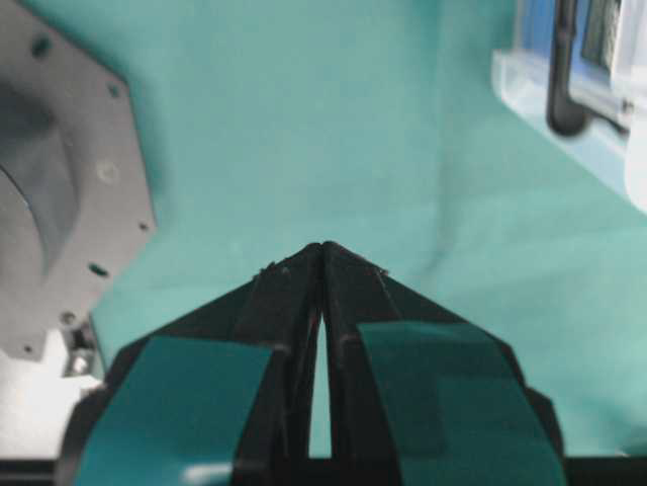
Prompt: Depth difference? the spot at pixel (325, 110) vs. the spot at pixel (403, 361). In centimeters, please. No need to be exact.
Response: The front-to-back separation from the spot at pixel (403, 361) back to the spot at pixel (325, 110) is 29 cm.

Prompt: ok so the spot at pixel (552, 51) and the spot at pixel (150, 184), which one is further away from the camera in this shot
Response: Given the spot at pixel (552, 51) and the spot at pixel (150, 184), the farther one from the lens is the spot at pixel (150, 184).

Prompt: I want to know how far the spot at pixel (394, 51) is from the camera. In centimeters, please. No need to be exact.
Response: The spot at pixel (394, 51) appears at a camera distance of 37 cm.

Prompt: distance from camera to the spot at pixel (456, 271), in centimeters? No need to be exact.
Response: From the viewpoint of this photo, the spot at pixel (456, 271) is 45 cm away.

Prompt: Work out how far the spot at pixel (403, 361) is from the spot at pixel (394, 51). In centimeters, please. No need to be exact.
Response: The distance of the spot at pixel (403, 361) from the spot at pixel (394, 51) is about 31 cm.

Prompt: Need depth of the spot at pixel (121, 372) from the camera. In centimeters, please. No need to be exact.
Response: The depth of the spot at pixel (121, 372) is 9 cm.

